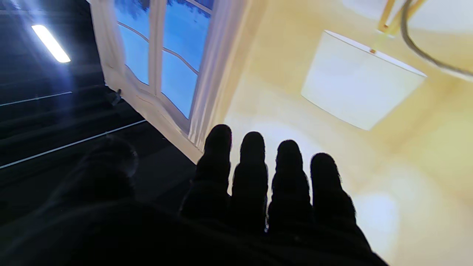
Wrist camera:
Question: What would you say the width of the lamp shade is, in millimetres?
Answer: Around 222 mm across.

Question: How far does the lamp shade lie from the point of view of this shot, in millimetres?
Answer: About 485 mm.

